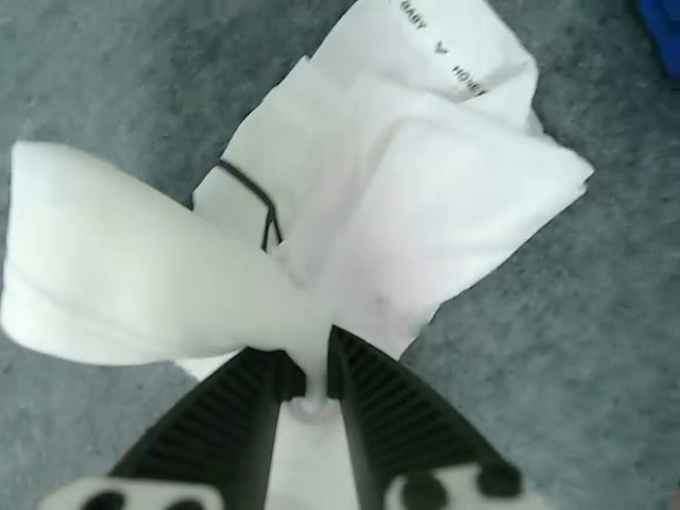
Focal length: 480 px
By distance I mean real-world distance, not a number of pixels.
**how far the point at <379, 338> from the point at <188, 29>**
roughly 165 millimetres

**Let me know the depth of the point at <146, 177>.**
roughly 230 millimetres

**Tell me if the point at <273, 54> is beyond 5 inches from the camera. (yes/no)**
yes

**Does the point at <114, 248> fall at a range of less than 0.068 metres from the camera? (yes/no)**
no

